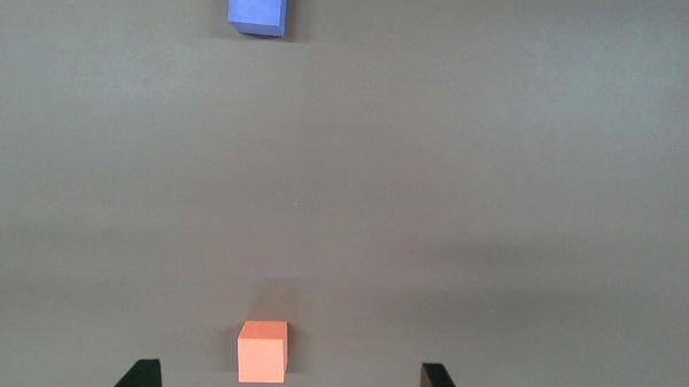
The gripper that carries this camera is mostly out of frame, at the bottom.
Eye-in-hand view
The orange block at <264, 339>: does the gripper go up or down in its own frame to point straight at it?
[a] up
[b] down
[b]
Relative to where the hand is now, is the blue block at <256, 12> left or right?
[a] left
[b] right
[a]
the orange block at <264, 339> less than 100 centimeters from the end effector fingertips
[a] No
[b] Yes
[b]
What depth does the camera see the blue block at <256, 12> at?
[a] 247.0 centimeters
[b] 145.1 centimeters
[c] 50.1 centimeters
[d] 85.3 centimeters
[c]
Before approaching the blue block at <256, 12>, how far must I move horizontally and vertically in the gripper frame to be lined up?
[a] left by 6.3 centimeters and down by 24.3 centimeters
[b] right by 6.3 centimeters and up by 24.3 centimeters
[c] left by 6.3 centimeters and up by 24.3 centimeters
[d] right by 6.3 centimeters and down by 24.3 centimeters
[c]
